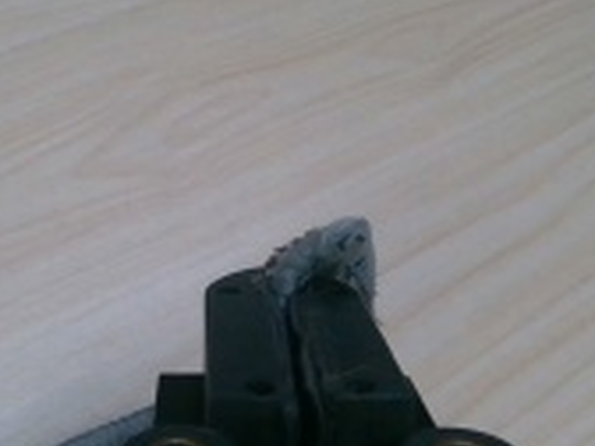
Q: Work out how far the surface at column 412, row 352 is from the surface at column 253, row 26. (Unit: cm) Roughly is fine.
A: 12 cm
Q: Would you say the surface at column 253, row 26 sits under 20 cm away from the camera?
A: no
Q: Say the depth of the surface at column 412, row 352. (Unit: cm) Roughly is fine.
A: 18 cm
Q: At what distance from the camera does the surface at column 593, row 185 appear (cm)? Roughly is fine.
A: 23 cm
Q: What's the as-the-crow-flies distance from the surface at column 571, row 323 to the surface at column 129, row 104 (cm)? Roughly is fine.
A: 13 cm
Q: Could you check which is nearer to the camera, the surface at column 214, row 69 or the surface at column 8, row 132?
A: the surface at column 8, row 132
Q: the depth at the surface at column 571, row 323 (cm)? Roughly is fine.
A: 20 cm
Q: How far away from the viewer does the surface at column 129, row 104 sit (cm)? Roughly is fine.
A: 21 cm
